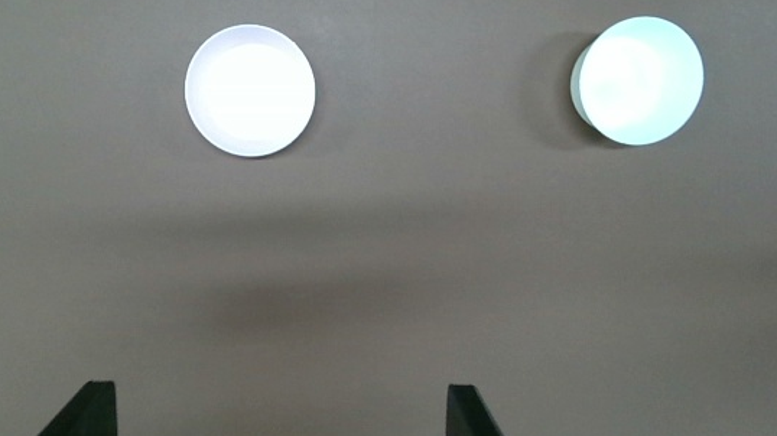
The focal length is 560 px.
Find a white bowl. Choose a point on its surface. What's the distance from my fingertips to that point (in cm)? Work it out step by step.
Where the fingertips would meet: at (284, 395), depth ≈ 16.4 cm
White bowl: at (637, 77), depth ≈ 53.6 cm
Forward = object depth - fingertip depth = 53.6 - 16.4 = 37.2 cm
Right of the fingertips ≈ 31.7 cm
Down from the fingertips ≈ -16.5 cm
Straight-line distance = sqrt(forward^2 + right^2 + down^2) = sqrt(37.2^2 + 31.7^2 + (-16.5)^2) = 51.6 cm
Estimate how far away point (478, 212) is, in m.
0.58
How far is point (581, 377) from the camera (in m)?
0.61
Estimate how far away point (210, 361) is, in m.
0.59
